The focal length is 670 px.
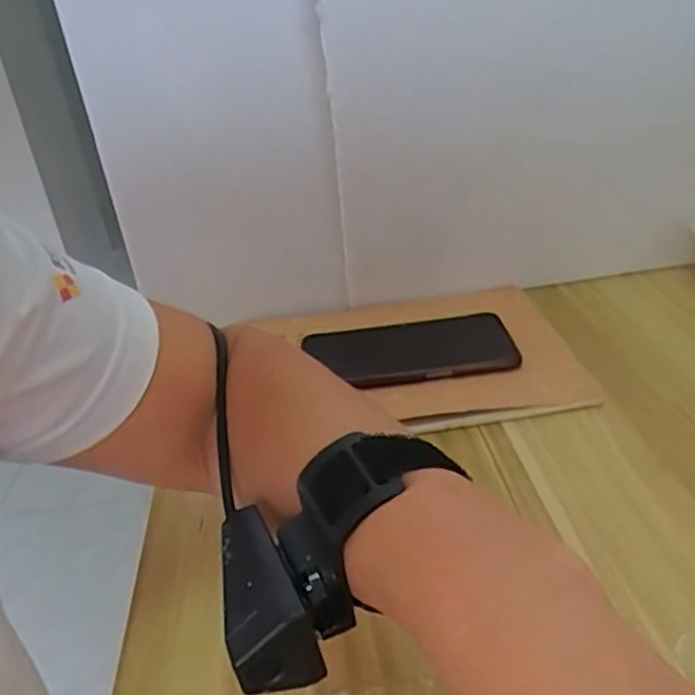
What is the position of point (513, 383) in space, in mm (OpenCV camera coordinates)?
(122, 27, 491)

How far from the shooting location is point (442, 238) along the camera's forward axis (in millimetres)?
618

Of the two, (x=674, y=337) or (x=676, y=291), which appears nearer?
(x=674, y=337)

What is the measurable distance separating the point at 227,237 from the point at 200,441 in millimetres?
410

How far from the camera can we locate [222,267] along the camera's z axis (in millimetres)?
719

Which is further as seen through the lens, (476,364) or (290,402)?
(476,364)

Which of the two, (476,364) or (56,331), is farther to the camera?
(476,364)

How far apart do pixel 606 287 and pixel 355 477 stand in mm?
429

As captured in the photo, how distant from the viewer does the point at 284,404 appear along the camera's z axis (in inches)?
11.69

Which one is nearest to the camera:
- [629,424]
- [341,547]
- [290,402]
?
[341,547]

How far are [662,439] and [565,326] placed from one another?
0.152 meters

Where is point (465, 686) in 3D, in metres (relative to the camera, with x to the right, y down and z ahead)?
(0.030, 0.087, 0.171)

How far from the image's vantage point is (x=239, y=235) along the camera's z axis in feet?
2.246

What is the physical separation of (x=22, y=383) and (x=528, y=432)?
31.8 centimetres

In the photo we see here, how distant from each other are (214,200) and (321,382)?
42.9 centimetres

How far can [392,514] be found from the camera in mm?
221

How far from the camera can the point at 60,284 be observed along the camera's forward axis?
0.269 metres

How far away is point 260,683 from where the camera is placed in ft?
0.735

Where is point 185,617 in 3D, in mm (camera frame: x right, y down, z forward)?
(-82, 137, 339)

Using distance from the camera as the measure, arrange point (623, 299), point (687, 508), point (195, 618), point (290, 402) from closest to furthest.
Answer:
point (290, 402) < point (195, 618) < point (687, 508) < point (623, 299)

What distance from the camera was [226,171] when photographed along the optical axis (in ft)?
2.115

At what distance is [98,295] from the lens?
28.8 centimetres

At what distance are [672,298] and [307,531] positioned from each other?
447 millimetres
